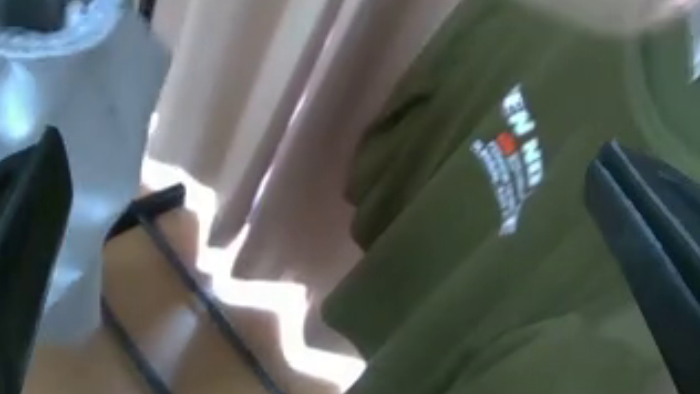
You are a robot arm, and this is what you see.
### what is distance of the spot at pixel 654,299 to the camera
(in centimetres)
13.6 centimetres

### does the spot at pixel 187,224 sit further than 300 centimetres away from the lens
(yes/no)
No

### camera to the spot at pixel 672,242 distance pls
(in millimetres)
131 millimetres

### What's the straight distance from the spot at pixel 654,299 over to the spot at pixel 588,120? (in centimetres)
36.4 centimetres

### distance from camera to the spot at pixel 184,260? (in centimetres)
124.6 centimetres

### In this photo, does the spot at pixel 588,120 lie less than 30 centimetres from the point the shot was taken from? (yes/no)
No

